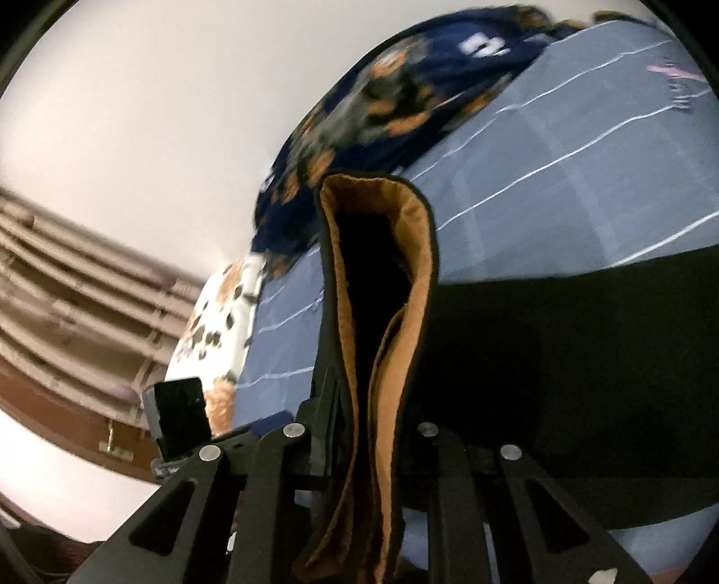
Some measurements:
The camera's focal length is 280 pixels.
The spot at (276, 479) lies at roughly 5.8 centimeters from the camera.
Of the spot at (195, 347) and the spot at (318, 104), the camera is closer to the spot at (318, 104).
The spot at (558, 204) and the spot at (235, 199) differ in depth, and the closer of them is the spot at (558, 204).
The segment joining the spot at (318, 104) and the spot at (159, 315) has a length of 99.4 centimeters.
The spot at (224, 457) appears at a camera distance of 6.8 centimeters.
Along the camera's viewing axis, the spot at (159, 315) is 93.1 centimeters out.
